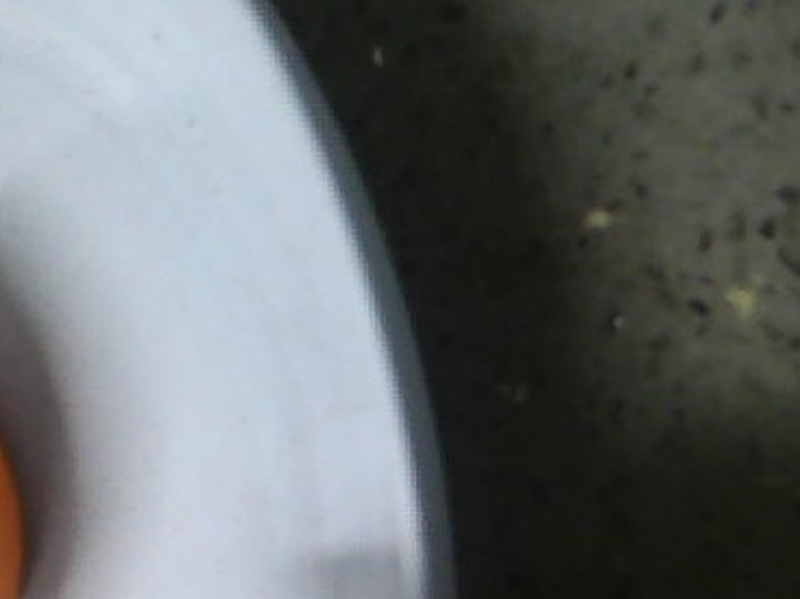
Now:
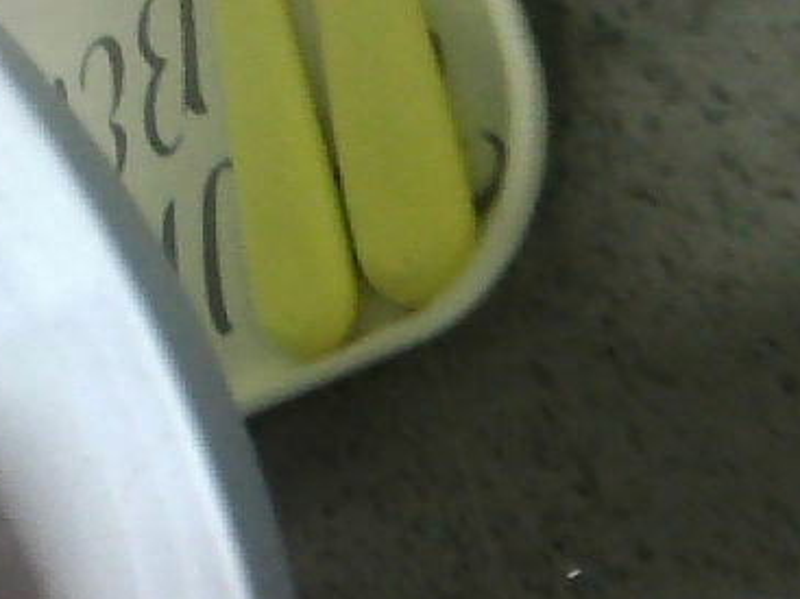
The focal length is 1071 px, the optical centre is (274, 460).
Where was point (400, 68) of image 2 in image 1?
out of view
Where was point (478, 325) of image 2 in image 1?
out of view
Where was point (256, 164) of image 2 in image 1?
out of view
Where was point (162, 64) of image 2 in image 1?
out of view
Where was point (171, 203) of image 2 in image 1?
out of view
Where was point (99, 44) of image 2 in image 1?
out of view
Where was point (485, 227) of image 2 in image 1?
out of view
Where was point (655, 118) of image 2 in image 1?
out of view
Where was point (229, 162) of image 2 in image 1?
out of view
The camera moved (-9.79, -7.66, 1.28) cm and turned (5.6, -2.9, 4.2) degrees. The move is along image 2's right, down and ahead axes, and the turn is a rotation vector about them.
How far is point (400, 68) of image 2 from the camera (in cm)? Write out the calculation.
In image 1: out of view, so can't triangulate
Depth ≈ 17.2 cm
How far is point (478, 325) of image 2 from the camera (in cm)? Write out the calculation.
In image 1: out of view, so can't triangulate
Depth ≈ 17.7 cm
